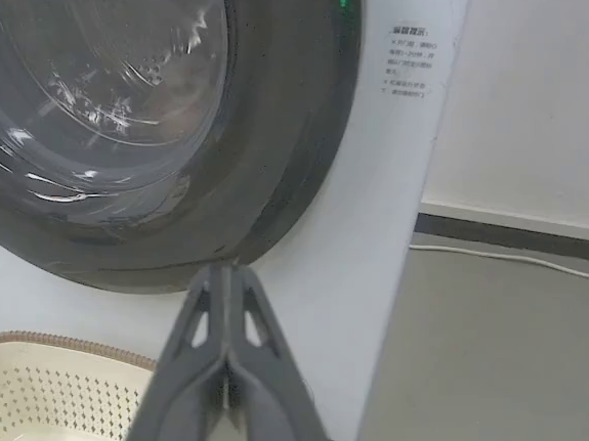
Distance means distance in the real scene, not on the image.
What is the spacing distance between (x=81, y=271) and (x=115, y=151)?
0.130 meters

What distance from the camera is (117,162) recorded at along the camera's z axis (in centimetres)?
50.8

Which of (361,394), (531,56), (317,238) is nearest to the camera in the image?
(317,238)

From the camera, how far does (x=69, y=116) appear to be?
0.502 metres

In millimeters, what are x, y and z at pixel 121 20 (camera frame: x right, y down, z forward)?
(-152, -176, 432)

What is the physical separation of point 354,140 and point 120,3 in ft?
0.761

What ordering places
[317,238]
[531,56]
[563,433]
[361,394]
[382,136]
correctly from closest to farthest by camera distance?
[382,136]
[317,238]
[361,394]
[563,433]
[531,56]

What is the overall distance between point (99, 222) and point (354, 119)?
251mm

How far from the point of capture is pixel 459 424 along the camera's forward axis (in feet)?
2.254

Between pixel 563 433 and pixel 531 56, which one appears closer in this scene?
pixel 563 433

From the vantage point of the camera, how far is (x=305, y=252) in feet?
1.541

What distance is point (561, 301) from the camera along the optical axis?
0.919 meters

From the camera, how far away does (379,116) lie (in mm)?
390

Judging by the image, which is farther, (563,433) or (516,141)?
(516,141)

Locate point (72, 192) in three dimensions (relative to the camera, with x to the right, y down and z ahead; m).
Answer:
(-0.223, -0.029, 0.478)

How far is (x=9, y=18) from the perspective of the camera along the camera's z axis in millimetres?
452

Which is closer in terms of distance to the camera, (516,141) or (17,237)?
(17,237)

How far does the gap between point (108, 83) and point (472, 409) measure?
62.2 centimetres

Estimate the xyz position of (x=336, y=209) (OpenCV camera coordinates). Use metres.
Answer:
(0.034, -0.009, 0.439)

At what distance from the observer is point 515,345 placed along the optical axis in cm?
82.2

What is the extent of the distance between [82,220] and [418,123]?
12.27 inches

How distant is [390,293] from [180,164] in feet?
0.741

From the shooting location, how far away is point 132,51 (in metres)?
0.445
